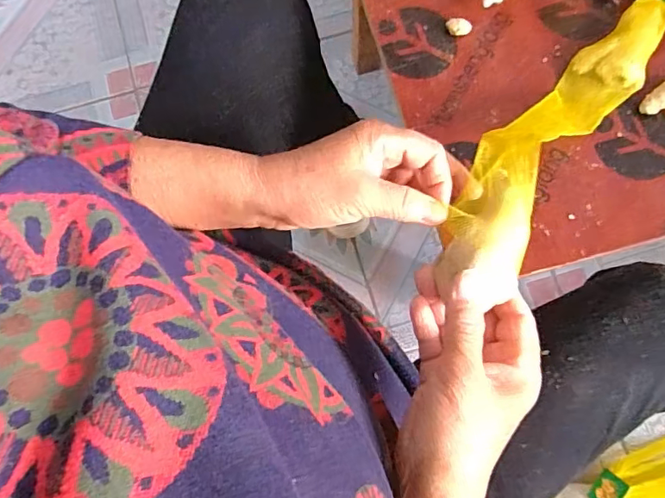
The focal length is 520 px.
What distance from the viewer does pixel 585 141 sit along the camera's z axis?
0.42m

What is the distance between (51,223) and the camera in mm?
198

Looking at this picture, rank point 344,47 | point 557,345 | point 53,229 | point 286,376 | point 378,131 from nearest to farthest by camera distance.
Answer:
point 53,229, point 286,376, point 378,131, point 557,345, point 344,47

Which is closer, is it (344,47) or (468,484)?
(468,484)

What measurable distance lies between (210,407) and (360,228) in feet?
2.32

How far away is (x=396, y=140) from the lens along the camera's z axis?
1.035 ft

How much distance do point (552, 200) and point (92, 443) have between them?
37.0cm

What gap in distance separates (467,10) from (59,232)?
39.9cm

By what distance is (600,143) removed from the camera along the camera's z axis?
1.397 feet

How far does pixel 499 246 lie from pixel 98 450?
0.758ft

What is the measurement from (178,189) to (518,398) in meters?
0.23

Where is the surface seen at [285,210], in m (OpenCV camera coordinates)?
(-0.028, -0.023, 0.313)

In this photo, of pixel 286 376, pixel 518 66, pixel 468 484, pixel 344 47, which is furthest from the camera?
pixel 344 47

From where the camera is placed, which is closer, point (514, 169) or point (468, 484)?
point (468, 484)

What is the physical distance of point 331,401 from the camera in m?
0.24

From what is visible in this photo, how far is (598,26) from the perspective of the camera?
1.491 feet

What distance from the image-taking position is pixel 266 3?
464 mm

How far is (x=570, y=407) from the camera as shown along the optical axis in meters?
0.38

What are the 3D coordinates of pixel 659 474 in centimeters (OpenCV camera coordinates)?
(48.9, 33.8, 76.9)

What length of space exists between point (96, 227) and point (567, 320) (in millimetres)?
367

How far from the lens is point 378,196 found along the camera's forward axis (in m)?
0.31

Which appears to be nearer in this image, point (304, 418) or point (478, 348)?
point (304, 418)

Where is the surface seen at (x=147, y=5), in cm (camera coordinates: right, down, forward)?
(-35.8, -47.0, 100.9)
